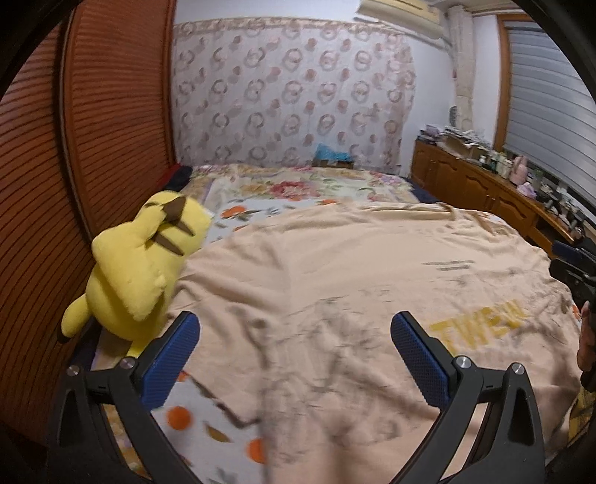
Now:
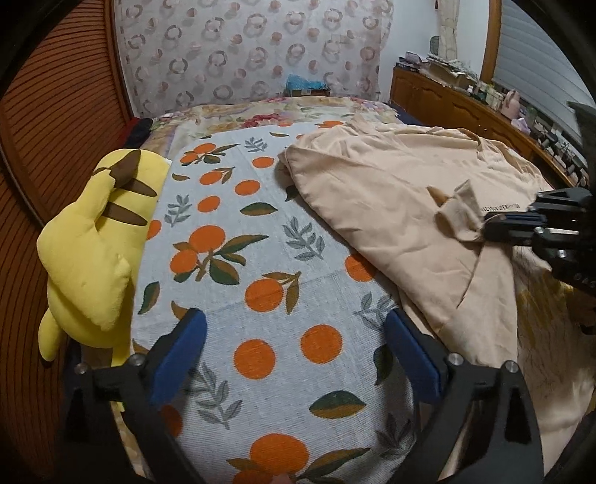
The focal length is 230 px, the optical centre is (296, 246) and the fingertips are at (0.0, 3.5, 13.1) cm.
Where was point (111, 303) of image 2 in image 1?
[147, 302]
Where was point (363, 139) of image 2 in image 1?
[344, 215]
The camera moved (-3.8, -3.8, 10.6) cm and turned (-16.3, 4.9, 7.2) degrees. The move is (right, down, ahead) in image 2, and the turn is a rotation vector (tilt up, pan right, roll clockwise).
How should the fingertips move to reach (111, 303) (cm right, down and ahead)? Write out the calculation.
Same point in image 1: (147, 302)
Lens distortion: significant, but it mostly cancels in the depth
With the camera's turn undone = (147, 302) rotated by (16.3, -4.9, -7.2) degrees = (129, 257)
Parallax in y = 257 − 303 = -46 px
Pixels from centre = 257 − 246 = 11 px
Depth = (focal length × move down − pixels from centre × move ahead) / parallax = (230 × (-3.8) − 11 × 10.6) / (-46) = (-874 − 116.6) / (-46) = -990.6 / (-46) = 21.5 cm
Right of the camera ≈ -23.5 cm
Down from the camera ≈ 7.3 cm
From the fingertips = (right, down, depth) − fingertips = (-23.5, 7.3, 21.5) − (0.0, 3.5, 13.1) = (-23.5, 3.8, 8.4) cm
Between the fingers? no
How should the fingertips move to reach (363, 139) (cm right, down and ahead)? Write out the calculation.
Same point in image 1: (344, 215)
Lens distortion: too large to triangulate
Depth by eye ≈ 22.3 cm
Right of the camera ≈ 7.3 cm
Down from the camera ≈ -11.8 cm
From the fingertips = (right, down, depth) − fingertips = (7.3, -11.8, 22.3) − (0.0, 3.5, 13.1) = (7.3, -15.3, 9.2) cm
Between the fingers? no
